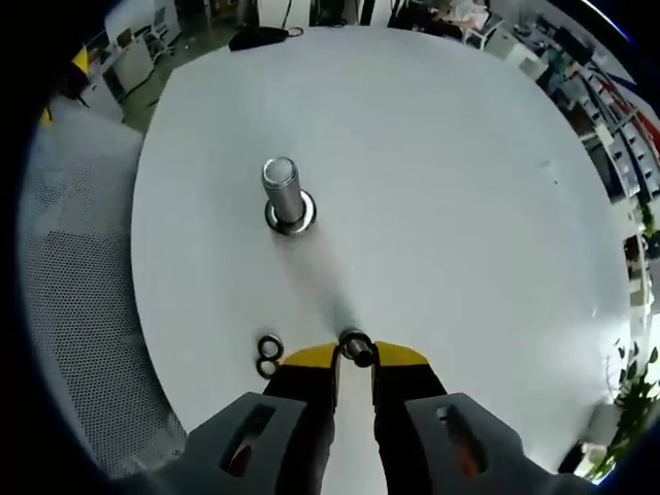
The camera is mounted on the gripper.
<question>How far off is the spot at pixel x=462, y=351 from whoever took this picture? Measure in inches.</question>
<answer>5.9in.</answer>
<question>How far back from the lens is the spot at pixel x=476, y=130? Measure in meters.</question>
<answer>0.224m.</answer>
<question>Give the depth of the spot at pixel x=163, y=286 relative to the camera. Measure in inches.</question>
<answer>5.3in.</answer>
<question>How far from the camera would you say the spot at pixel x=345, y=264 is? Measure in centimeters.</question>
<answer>15.8cm.</answer>
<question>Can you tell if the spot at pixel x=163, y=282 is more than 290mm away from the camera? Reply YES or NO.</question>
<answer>NO.</answer>
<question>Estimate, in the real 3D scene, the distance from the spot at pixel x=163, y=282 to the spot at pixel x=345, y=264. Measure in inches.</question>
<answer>6.3in.</answer>
